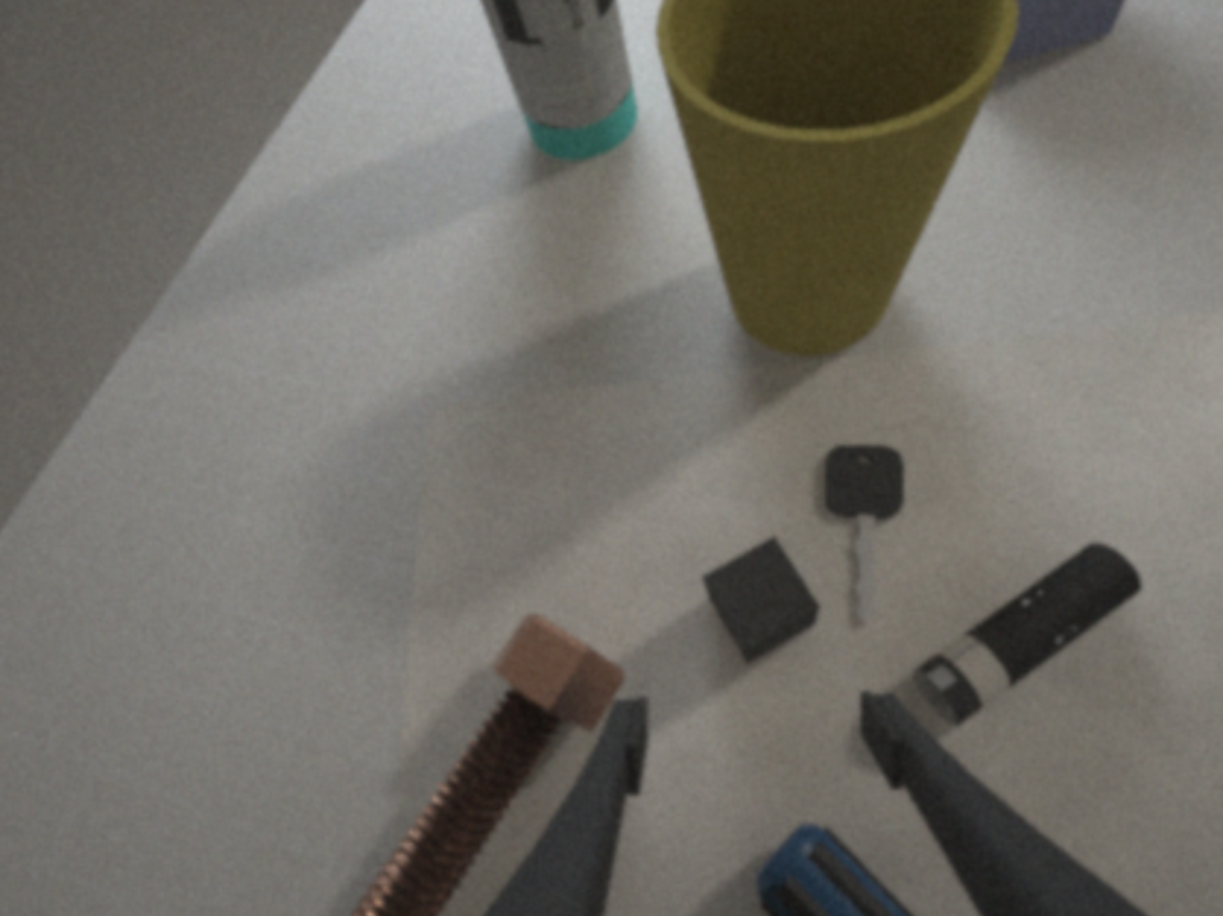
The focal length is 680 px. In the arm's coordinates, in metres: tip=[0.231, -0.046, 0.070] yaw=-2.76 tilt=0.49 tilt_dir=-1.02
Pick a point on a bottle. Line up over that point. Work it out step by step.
Bottle: pixel (560, 48)
Where the gripper would land: (758, 737)
Error right in the picture ≈ -0.057 m
Error up in the picture ≈ 0.235 m
Picture right, in the arm's axes = (cos(yaw), sin(yaw)) = (cos(-2.76), sin(-2.76)) = (-0.928, -0.372)
Picture up, in the arm's axes = (-sin(yaw), cos(yaw)) = (0.372, -0.928)
Move = error right × picture right + error up × picture up = -0.057 × (-0.928, -0.372) + 0.235 × (0.372, -0.928) = (0.140, -0.197) m
Target = tip + move = (0.231, -0.046) + (0.140, -0.197) = (0.371, -0.243) m
Distance to move = √(0.140² + (-0.197)²) = 0.242 m
Lined up already (within 0.02 m)? 0.242 ≥ 0.02, so no
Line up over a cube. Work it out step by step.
Cube: pixel (762, 598)
Where the gripper would land: (758, 737)
Error right in the picture ≈ 0.003 m
Error up in the picture ≈ 0.034 m
Picture right, in the arm's axes = (cos(yaw), sin(yaw)) = (cos(-2.76), sin(-2.76)) = (-0.928, -0.372)
Picture up, in the arm's axes = (-sin(yaw), cos(yaw)) = (0.372, -0.928)
Move = error right × picture right + error up × picture up = 0.003 × (-0.928, -0.372) + 0.034 × (0.372, -0.928) = (0.010, -0.033) m
Target = tip + move = (0.231, -0.046) + (0.010, -0.033) = (0.241, -0.079) m
Distance to move = √(0.010² + (-0.033)²) = 0.034 m
Lined up already (within 0.02 m)? 0.034 ≥ 0.02, so no
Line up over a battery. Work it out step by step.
Battery: pixel (1025, 633)
Where the gripper would land: (758, 737)
Error right in the picture ≈ 0.073 m
Error up in the picture ≈ 0.023 m
Picture right, in the arm's axes = (cos(yaw), sin(yaw)) = (cos(-2.76), sin(-2.76)) = (-0.928, -0.372)
Picture up, in the arm's axes = (-sin(yaw), cos(yaw)) = (0.372, -0.928)
Move = error right × picture right + error up × picture up = 0.073 × (-0.928, -0.372) + 0.023 × (0.372, -0.928) = (-0.059, -0.049) m
Target = tip + move = (0.231, -0.046) + (-0.059, -0.049) = (0.172, -0.095) m
Distance to move = √((-0.059)² + (-0.049)²) = 0.077 m
Lined up already (within 0.02 m)? 0.077 ≥ 0.02, so no
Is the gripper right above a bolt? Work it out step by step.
Bolt: pixel (463, 812)
Where the gripper would land: (758, 737)
Error right in the picture ≈ -0.077 m
Error up in the picture ≈ -0.018 m
Picture right, in the arm's axes = (cos(yaw), sin(yaw)) = (cos(-2.76), sin(-2.76)) = (-0.928, -0.372)
Picture up, in the arm's axes = (-sin(yaw), cos(yaw)) = (0.372, -0.928)
Move = error right × picture right + error up × picture up = -0.077 × (-0.928, -0.372) + (-0.018) × (0.372, -0.928) = (0.065, 0.045) m
Target = tip + move = (0.231, -0.046) + (0.065, 0.045) = (0.296, -0.001) m
Distance to move = √(0.065² + 0.045²) = 0.079 m
Lined up (within 0.02 m)? 0.079 ≥ 0.02, so no
